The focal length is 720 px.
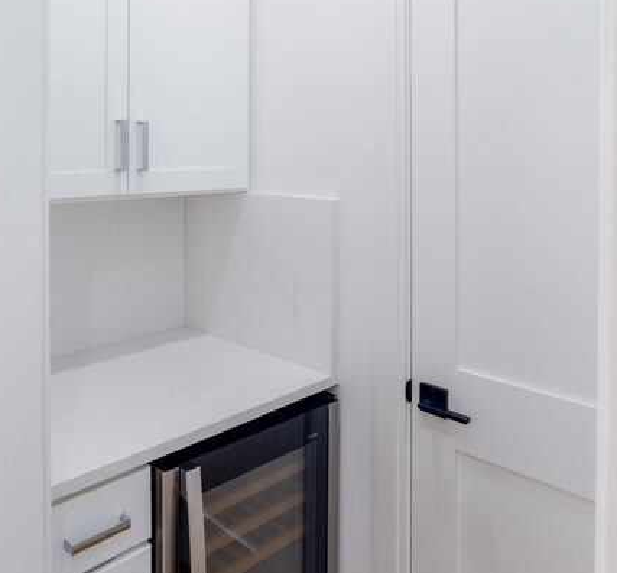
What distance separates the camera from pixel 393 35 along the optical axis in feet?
5.22

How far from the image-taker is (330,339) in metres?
1.80

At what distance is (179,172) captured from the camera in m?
1.81

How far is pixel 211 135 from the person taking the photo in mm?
1873

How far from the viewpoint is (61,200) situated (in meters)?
1.58

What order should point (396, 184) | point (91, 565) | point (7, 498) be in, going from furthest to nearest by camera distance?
point (396, 184) → point (91, 565) → point (7, 498)

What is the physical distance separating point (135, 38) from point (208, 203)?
546 millimetres

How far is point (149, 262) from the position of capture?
7.01 ft

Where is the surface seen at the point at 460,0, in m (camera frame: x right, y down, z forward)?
(0.31, -0.57, 1.49)

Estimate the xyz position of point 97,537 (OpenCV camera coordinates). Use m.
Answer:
(-0.38, 0.46, 1.27)

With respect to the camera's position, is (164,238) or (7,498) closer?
(7,498)

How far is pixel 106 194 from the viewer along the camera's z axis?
165 cm

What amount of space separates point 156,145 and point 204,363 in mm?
571

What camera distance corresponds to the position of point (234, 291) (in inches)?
81.1

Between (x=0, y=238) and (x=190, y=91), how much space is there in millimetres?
935

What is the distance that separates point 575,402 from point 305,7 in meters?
1.13

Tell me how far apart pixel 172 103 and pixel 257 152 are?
0.28 meters

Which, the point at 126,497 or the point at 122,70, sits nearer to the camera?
the point at 126,497

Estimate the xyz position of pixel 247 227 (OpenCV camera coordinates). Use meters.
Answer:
(-0.17, -0.16, 1.99)

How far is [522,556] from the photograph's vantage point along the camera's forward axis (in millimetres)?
1448

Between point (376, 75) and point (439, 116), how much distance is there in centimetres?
19

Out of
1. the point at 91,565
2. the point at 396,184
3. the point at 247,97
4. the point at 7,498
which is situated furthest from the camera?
the point at 247,97

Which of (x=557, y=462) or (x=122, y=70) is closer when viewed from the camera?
(x=557, y=462)
